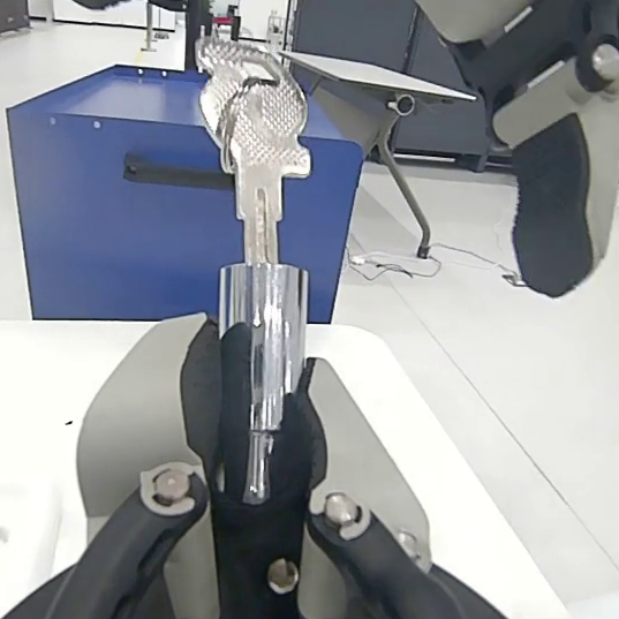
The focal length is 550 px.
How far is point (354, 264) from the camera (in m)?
2.532
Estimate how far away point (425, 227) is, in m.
2.669
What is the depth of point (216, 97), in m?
0.136
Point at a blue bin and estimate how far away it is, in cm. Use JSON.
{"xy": [129, 227], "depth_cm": 66.8}
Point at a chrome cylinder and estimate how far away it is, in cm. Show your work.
Location: (262, 299)
Opposite edges: (263, 264), (263, 502)
Apparent span = 502 - 264 = 238 px
True span ~ 4.8 cm
Depth = focal length * true span / apparent span = 550 * 4.8 / 238 = 11.1 cm
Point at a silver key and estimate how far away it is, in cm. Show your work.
Location: (251, 105)
Opposite edges: (220, 156), (299, 133)
Apparent span = sqrt((299 - 220)**2 + (156 - 133)**2) = 82 px
True span ~ 2.1 cm
Depth = focal length * true span / apparent span = 550 * 2.1 / 82 = 14.1 cm
